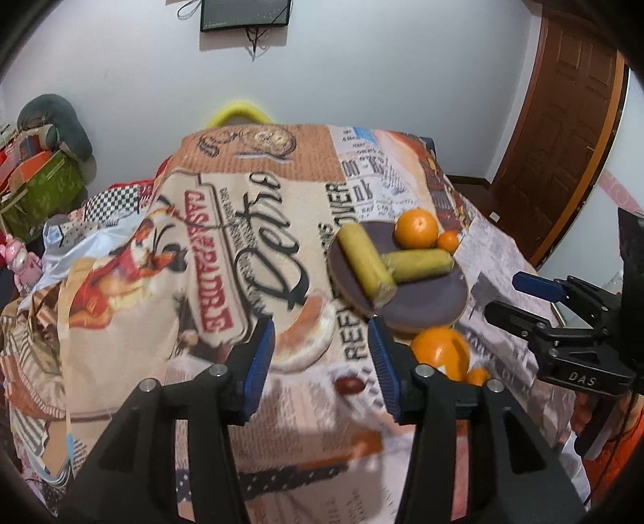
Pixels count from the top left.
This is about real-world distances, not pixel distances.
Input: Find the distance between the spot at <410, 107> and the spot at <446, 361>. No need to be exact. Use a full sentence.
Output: The direct distance between the spot at <410, 107> and the spot at <446, 361> works out to 154 cm.
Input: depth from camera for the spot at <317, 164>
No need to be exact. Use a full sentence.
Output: The z-distance from the camera to the spot at <317, 164> is 49 cm.
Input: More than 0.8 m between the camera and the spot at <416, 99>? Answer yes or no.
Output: yes
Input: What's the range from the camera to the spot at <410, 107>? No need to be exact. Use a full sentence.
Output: The spot at <410, 107> is at a depth of 125 cm.
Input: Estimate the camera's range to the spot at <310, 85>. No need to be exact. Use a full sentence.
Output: The spot at <310, 85> is at a depth of 104 cm.
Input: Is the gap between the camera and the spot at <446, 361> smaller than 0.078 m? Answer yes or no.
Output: no
